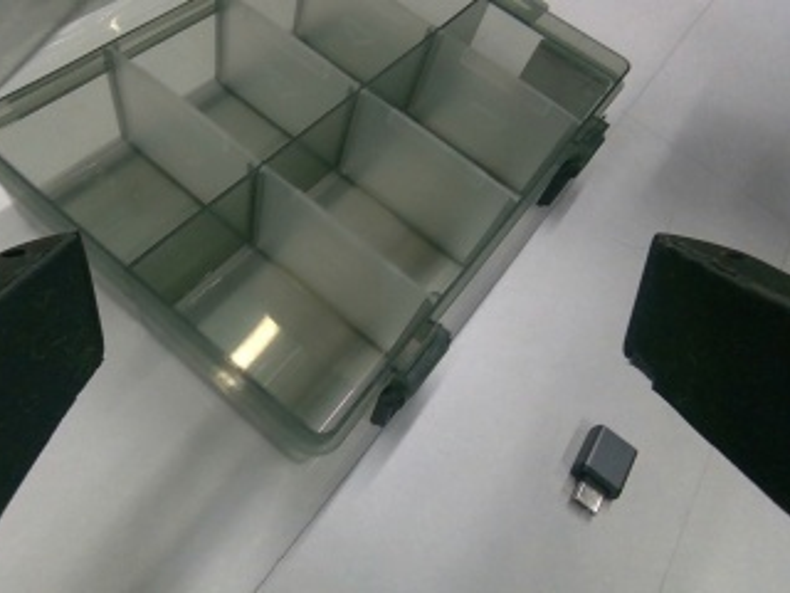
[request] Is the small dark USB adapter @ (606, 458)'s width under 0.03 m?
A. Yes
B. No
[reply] A
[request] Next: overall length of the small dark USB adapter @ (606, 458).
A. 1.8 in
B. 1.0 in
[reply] B
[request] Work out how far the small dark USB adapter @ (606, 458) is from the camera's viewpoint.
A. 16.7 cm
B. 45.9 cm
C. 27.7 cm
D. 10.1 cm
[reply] A
